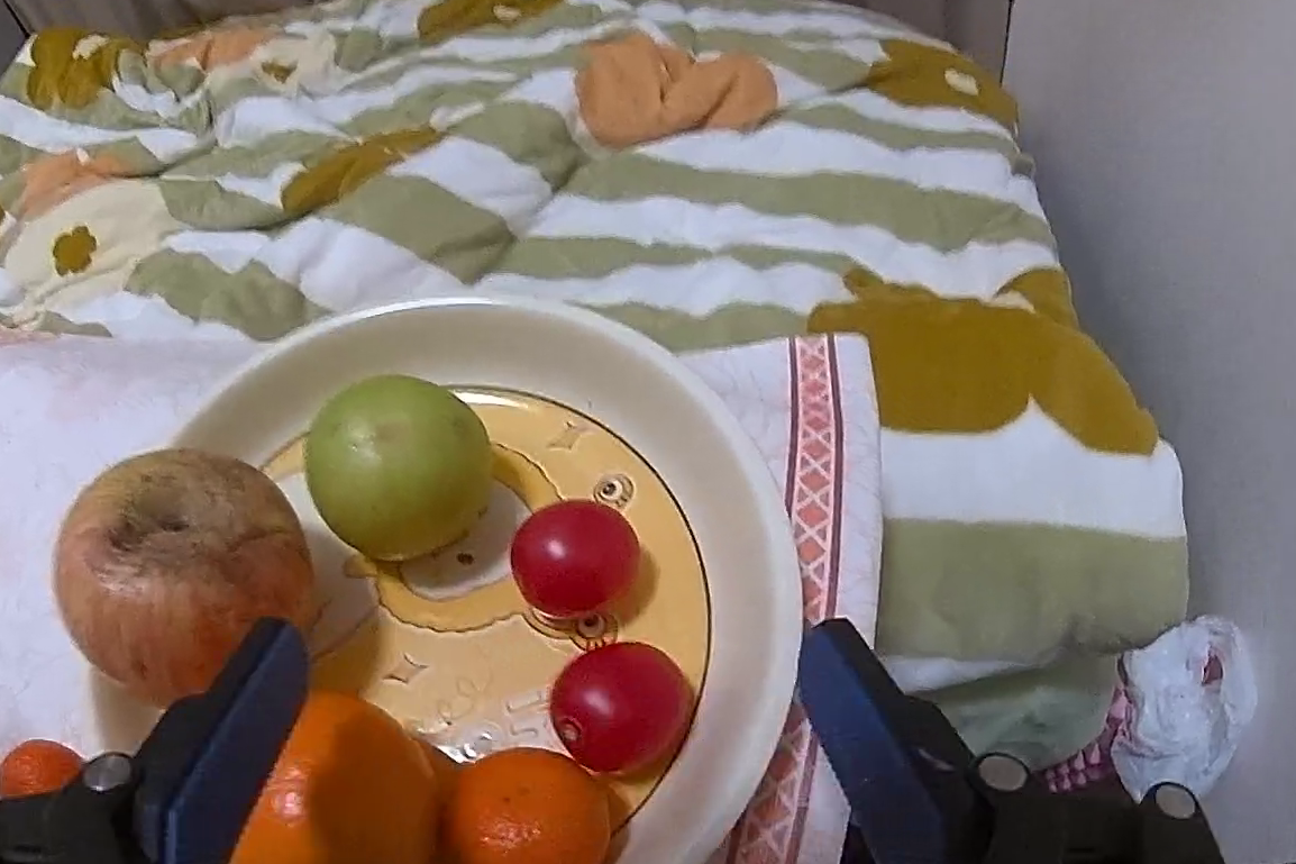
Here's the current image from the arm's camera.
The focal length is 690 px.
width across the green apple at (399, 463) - 5.0 centimeters.
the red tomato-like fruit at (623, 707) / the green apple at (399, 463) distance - 7.9 centimeters.
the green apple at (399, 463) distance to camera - 16.7 centimeters.
